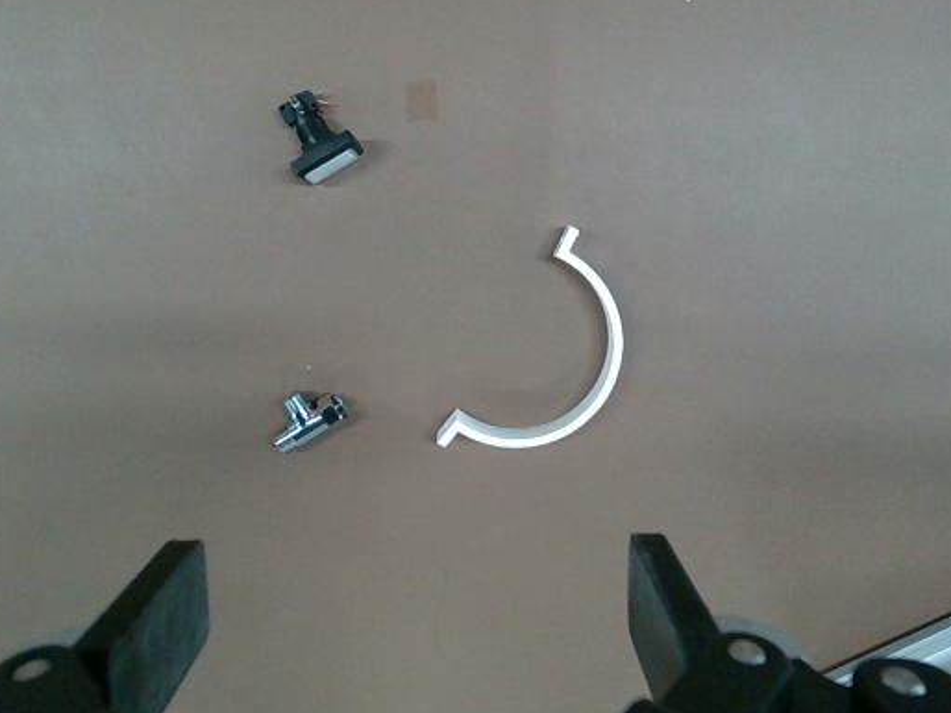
how much do we shift the wrist sideways to center the fingers on the white curved strip
=> right 0.003 m
In gripper-forward terms, how far away is the white curved strip from the tips?
=> 0.377 m
